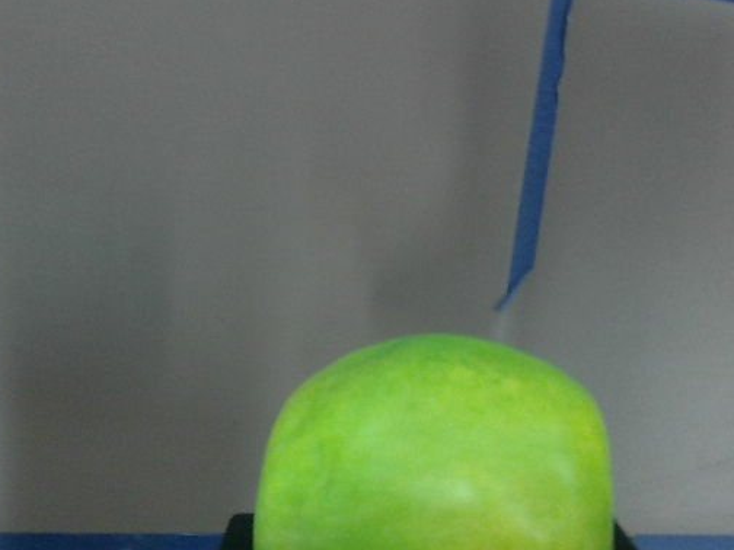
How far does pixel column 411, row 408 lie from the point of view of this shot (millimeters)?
156
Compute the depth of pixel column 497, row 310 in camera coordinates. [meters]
0.270
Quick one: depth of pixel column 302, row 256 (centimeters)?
25.4
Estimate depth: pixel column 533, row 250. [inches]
10.7
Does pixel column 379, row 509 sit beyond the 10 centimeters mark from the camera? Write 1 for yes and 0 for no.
1
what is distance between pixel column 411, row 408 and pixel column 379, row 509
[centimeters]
2.4
